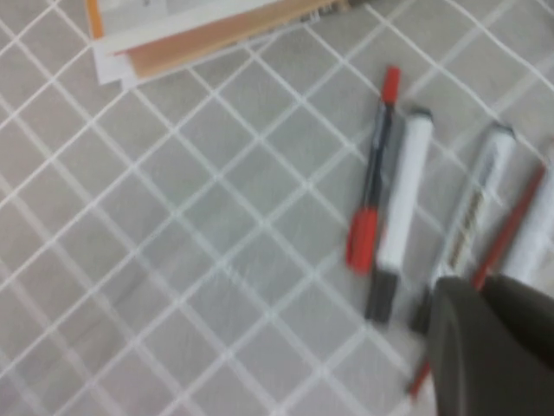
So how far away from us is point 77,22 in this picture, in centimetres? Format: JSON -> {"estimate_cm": 39.4}
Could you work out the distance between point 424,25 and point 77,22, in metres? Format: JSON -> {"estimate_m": 0.252}
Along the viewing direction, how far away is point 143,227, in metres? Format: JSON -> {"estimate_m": 0.361}
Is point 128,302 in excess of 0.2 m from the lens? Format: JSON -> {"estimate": true}
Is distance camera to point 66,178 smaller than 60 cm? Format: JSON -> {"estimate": true}
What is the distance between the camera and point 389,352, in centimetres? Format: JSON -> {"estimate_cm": 32.6}
